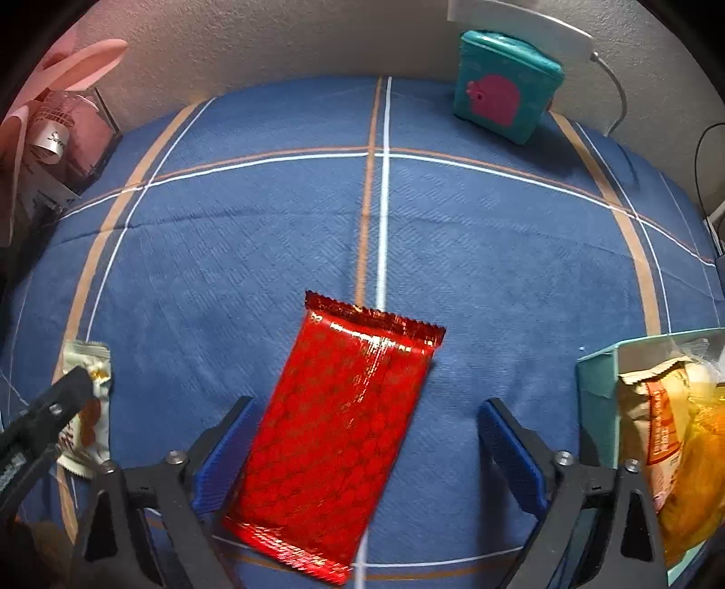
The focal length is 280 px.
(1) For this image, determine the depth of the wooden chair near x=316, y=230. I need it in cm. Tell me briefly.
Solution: I don't see the wooden chair anywhere in the frame.
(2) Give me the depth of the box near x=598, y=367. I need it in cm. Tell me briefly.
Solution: The camera is 9 cm from the box near x=598, y=367.
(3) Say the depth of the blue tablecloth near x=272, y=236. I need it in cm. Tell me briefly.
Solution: It's roughly 14 cm from the lens.
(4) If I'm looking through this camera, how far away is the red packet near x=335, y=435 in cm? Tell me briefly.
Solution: Its depth is about 10 cm.
